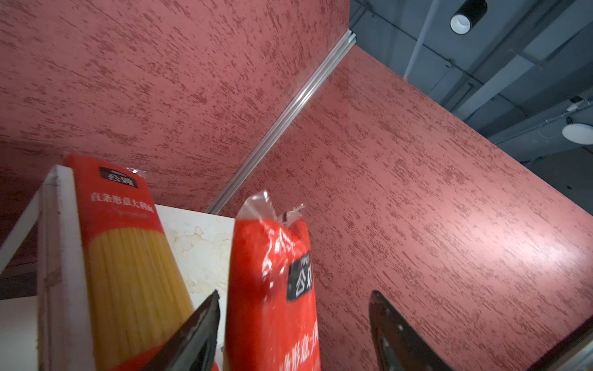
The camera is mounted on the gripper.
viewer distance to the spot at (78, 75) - 11 inches
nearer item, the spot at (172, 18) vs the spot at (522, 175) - the spot at (172, 18)
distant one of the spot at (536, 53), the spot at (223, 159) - the spot at (536, 53)
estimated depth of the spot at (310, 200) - 30 inches
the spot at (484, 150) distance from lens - 25 inches
